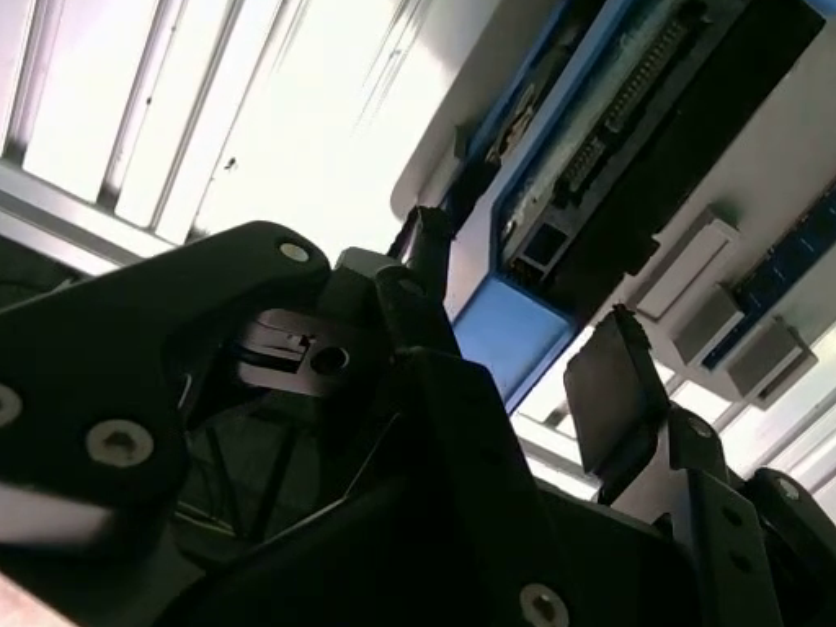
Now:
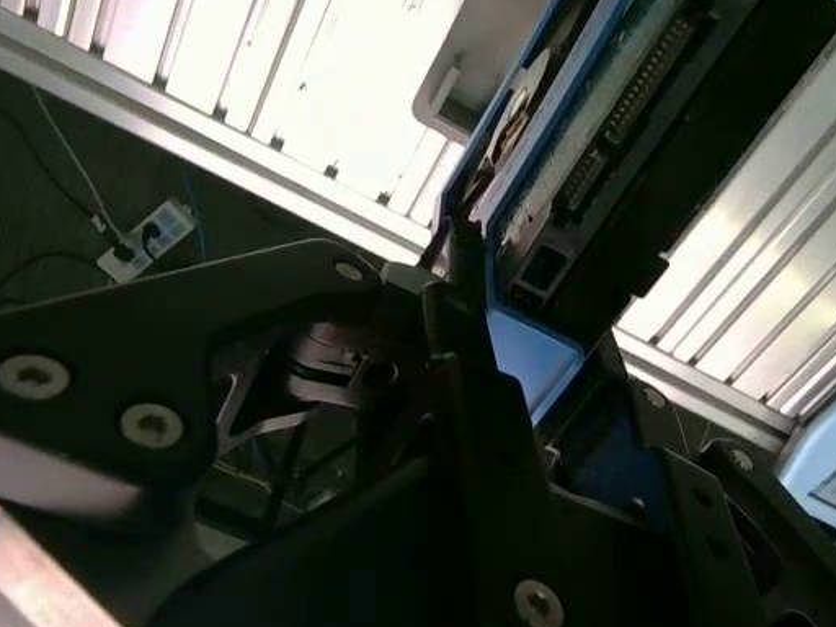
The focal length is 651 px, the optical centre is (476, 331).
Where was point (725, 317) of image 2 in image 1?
[817, 475]
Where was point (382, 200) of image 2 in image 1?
hidden
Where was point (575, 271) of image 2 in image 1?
moved
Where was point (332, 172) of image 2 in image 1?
hidden
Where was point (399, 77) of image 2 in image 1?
[373, 156]
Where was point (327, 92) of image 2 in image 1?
[266, 174]
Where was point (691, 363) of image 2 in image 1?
hidden
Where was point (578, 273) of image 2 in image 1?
moved
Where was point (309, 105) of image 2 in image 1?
[240, 192]
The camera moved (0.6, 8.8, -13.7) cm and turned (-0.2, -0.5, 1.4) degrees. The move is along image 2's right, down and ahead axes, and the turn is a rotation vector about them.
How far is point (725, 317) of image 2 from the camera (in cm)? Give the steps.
Same point in image 1: (817, 475)
Lens distortion: small
Without the rotation = (817, 475) rotated by (0.2, 0.5, -1.4) degrees = (827, 465)
Parallax in y = 465 - 317 = 148 px
Pixels from centre = 465 - 331 = 134 px
Depth = (focal length · move down - pixels from centre · move ahead) / parallax = (651 · 8.8 - 134 · (-13.7)) / 148 = (5728.8 - (-1835.8)) / 148 = 7564.6 / 148 = 51.1 cm
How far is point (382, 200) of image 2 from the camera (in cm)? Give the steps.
Same point in image 1: hidden, so can't triangulate
Depth by eye ≈ 45.5 cm
